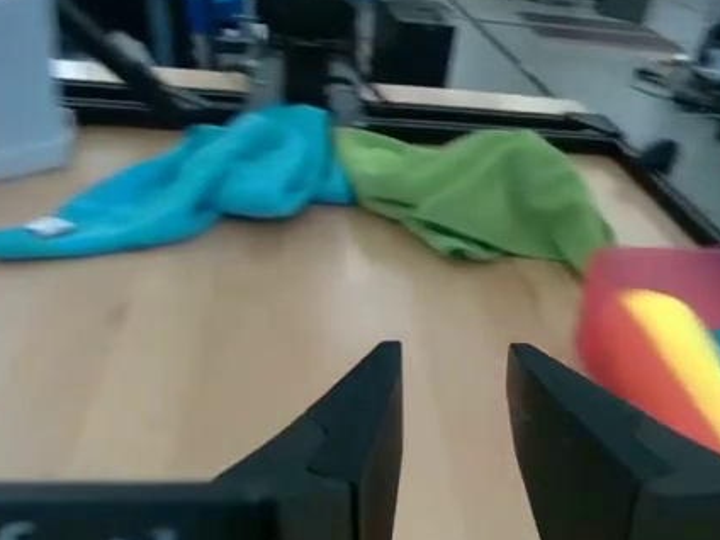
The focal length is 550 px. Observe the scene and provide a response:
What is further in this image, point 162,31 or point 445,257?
point 162,31

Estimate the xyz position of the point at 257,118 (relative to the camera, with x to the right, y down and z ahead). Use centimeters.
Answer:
(-9.3, -14.0, 51.8)

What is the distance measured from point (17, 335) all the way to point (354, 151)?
0.30 meters

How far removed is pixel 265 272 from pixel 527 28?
17.419ft

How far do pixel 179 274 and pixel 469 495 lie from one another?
0.25 m

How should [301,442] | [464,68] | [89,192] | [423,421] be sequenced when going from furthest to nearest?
[464,68]
[89,192]
[423,421]
[301,442]

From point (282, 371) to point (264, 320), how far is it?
0.05 m

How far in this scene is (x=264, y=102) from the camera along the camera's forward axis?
59.0cm

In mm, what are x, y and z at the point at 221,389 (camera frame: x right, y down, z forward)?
(-79, 69, 325)

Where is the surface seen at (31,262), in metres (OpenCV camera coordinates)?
(-0.231, -0.005, 0.410)

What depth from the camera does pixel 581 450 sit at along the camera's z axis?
0.222 feet

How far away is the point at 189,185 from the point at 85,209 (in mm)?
80

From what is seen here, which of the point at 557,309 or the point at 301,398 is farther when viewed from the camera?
the point at 557,309

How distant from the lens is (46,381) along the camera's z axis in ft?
1.06

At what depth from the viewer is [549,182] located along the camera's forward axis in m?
0.43

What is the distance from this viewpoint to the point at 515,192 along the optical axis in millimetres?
439

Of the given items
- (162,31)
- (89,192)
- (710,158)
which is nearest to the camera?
(89,192)

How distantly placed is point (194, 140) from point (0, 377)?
0.26 meters

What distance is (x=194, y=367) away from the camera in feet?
1.11

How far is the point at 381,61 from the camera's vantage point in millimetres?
2322

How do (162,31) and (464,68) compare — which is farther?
(464,68)

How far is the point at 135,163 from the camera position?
490mm

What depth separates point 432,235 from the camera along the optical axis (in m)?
0.44
